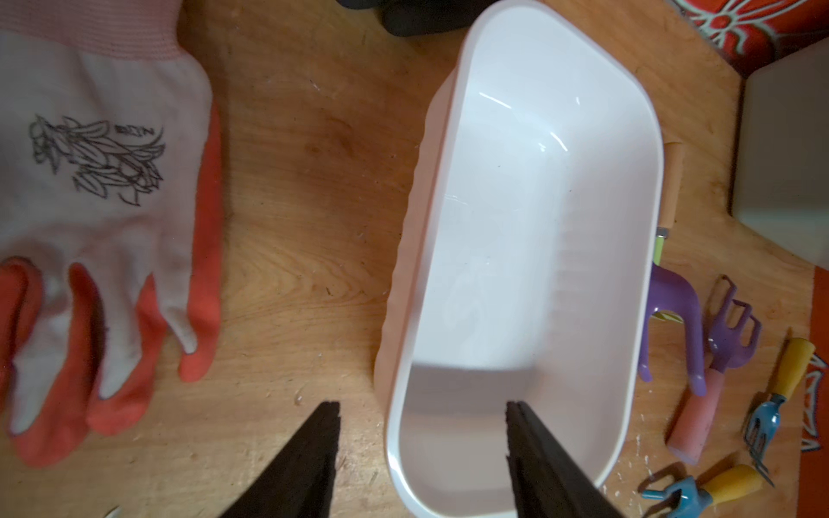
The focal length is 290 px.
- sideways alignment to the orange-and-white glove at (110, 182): 13 cm to the left.
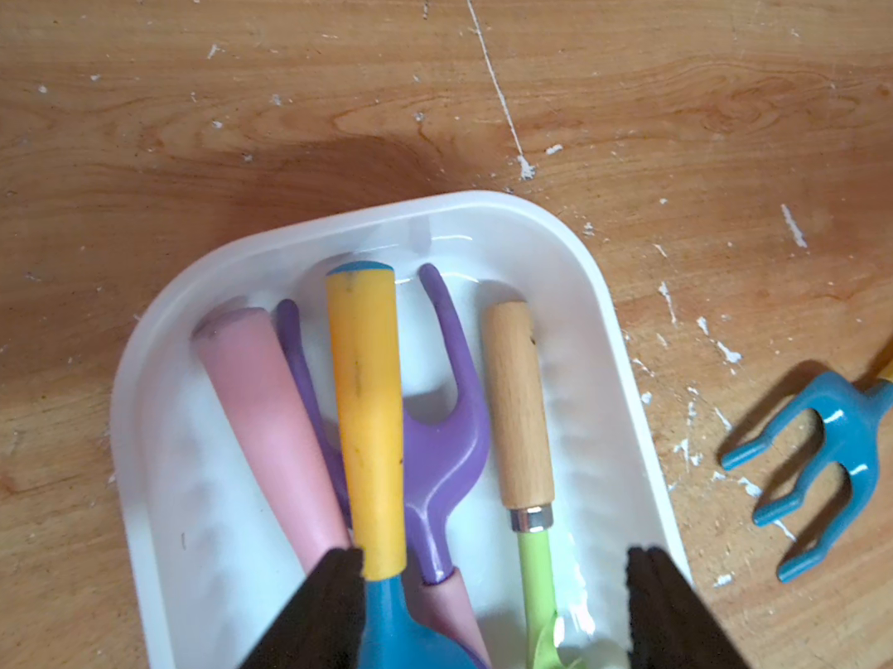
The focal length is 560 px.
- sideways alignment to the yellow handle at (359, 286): 5 cm to the left.
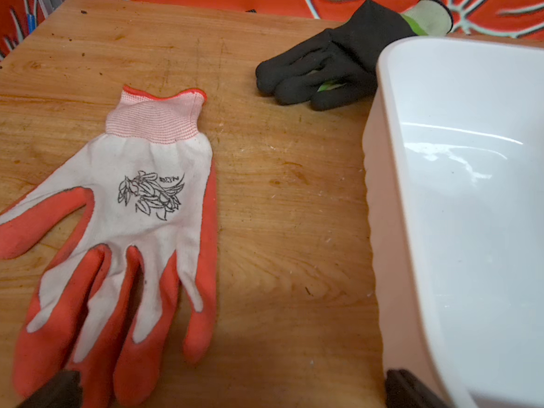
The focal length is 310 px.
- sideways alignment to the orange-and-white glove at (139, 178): 6 cm to the left.
